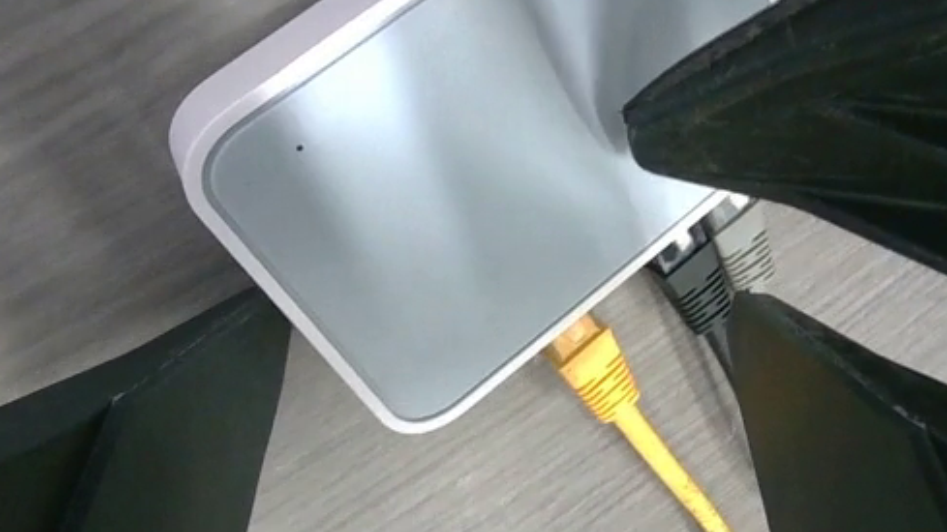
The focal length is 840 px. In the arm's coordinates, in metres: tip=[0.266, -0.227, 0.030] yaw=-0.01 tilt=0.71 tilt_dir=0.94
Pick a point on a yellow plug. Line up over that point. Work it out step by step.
Yellow plug: pixel (585, 353)
Going straight down, the gripper lands at: (502, 307)
Gap right in the image ≈ 0.026 m
Gap up in the image ≈ -0.023 m
Image right, in the arm's axes = (cos(yaw), sin(yaw)) = (cos(-0.01), sin(-0.01)) = (1.000, -0.010)
Image up, in the arm's axes = (-sin(yaw), cos(yaw)) = (0.010, 1.000)
Move = gap right × image right + gap up × image up = 0.026 × (1.000, -0.010) + (-0.023) × (0.010, 1.000) = (0.026, -0.023) m
New position = tip + move = (0.266, -0.227) + (0.026, -0.023) = (0.292, -0.250) m
Distance to move = √(0.026² + (-0.023)²) = 0.035 m
Lined up to begin with (within 0.02 m)? 0.035 ≥ 0.02, so no
